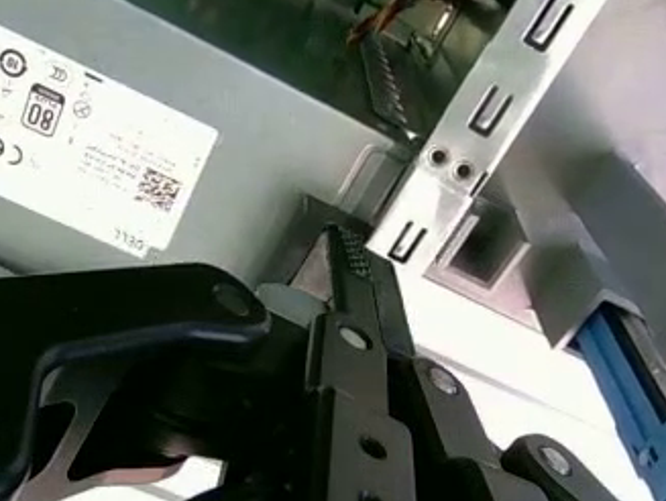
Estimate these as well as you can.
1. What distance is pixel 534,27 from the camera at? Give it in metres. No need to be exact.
Roughly 0.18 metres
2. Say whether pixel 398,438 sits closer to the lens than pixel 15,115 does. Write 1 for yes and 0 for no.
1
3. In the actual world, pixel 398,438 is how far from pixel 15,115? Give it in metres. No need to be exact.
Roughly 0.15 metres
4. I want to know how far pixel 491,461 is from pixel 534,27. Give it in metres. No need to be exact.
Roughly 0.11 metres
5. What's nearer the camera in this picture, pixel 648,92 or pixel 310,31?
Pixel 310,31
